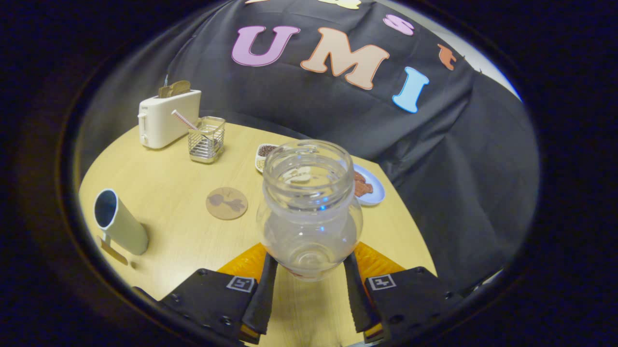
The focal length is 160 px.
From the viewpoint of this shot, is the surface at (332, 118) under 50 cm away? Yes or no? no
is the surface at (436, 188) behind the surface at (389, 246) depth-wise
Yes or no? yes
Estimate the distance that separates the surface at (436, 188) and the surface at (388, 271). 92.2 cm
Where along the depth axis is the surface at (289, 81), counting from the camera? 56.9 cm
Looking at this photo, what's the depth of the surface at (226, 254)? 19.1 cm
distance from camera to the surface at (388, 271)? 7.9 cm
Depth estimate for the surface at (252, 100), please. 62.9 cm
